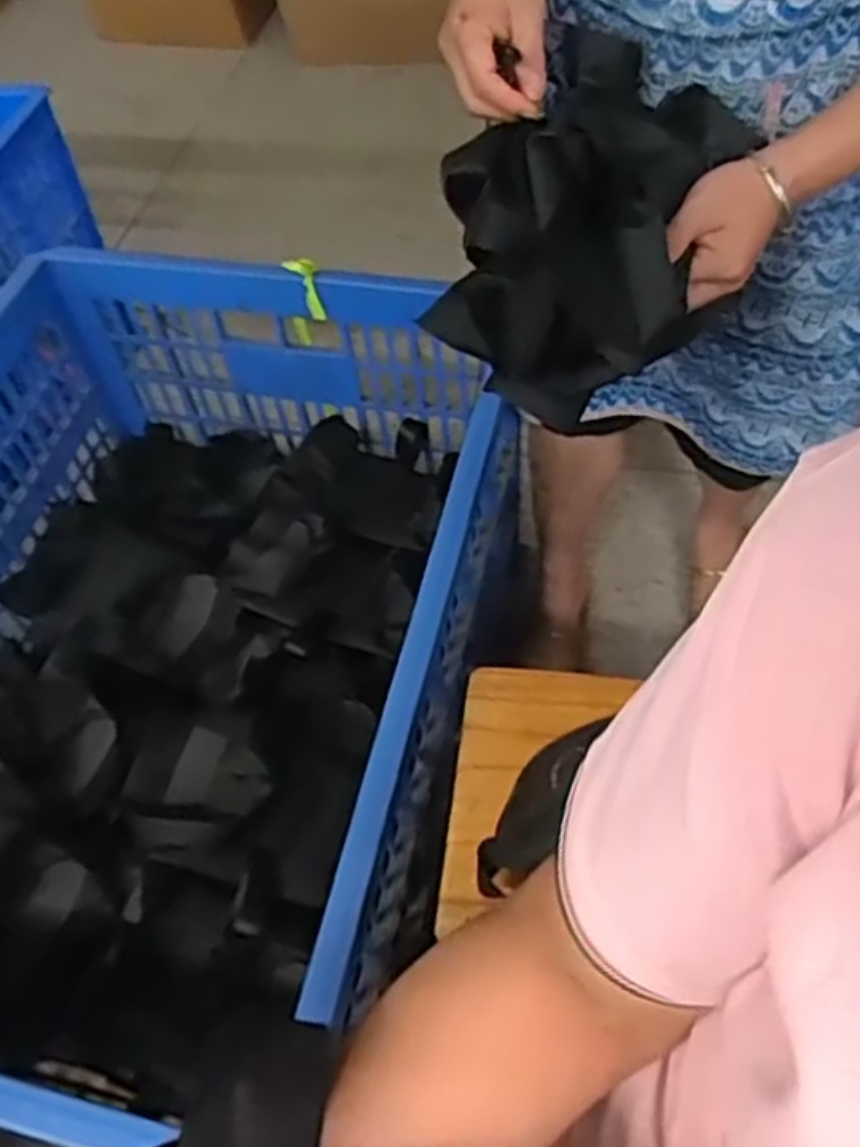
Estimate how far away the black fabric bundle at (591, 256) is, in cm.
64.5
